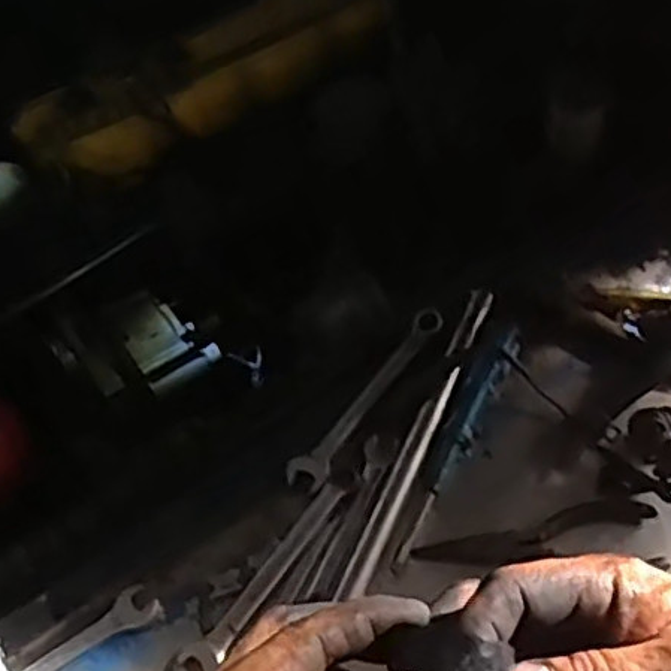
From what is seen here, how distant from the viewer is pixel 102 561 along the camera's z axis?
1.831ft

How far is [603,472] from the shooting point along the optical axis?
0.567 meters

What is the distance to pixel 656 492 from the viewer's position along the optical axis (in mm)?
550

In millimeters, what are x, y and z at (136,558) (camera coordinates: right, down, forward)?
(-130, 145, 555)

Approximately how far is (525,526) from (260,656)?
12.15 inches

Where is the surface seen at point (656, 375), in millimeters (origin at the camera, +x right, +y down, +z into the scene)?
(226, 28, 600)

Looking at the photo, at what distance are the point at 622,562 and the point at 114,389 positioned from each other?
638 mm

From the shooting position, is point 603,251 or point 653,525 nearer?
point 653,525

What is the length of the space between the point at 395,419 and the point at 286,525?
0.106 m

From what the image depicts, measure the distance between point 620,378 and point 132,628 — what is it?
37.1cm

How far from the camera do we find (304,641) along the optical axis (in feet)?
0.938

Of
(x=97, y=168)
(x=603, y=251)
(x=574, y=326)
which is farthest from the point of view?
(x=97, y=168)

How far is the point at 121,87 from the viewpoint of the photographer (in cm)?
93.5

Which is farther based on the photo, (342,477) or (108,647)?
(342,477)

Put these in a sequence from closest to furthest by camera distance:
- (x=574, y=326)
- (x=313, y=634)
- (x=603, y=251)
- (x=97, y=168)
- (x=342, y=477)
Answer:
(x=313, y=634)
(x=342, y=477)
(x=574, y=326)
(x=603, y=251)
(x=97, y=168)

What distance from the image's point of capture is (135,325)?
0.891 metres

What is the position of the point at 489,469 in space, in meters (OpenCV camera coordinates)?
(0.104, 0.091, 0.577)

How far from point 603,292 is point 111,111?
0.545 meters

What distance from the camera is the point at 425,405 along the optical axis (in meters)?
0.596

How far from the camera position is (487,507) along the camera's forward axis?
56.6 centimetres

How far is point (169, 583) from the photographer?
21.38 inches

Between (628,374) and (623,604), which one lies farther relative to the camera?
(628,374)

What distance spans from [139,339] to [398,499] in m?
0.429
